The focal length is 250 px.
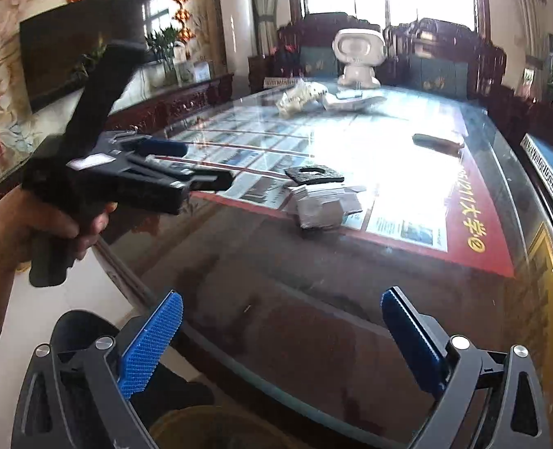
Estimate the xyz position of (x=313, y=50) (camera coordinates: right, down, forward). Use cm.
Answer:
(34.6, -163.1, 192.7)

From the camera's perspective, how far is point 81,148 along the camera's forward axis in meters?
0.120

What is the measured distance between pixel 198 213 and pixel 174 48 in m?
2.497

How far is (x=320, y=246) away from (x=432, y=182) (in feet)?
0.758

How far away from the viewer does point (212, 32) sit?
6.872 ft

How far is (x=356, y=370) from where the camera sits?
0.153m

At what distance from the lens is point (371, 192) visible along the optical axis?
32.4cm

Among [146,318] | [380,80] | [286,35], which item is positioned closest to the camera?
[146,318]

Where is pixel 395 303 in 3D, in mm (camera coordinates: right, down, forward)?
(52, 35, 98)

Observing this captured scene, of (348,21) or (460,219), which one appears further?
(348,21)

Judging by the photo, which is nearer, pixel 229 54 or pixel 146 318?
pixel 146 318

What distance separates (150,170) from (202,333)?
0.133 meters

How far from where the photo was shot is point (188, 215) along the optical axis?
31.8 centimetres

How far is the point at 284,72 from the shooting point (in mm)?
1917

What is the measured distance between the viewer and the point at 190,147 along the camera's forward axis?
0.514 meters

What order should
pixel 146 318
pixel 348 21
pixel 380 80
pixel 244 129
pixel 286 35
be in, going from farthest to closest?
pixel 286 35 → pixel 348 21 → pixel 380 80 → pixel 244 129 → pixel 146 318

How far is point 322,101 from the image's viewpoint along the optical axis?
65.7 centimetres

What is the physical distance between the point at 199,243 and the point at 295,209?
0.397ft

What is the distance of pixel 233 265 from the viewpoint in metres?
0.244

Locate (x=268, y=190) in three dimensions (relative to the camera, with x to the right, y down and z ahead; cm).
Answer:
(-1.2, -4.8, 34.6)

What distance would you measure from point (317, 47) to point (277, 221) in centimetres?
234.2

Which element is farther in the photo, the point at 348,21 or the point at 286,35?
the point at 286,35

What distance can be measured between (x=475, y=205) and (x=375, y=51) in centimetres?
96.0
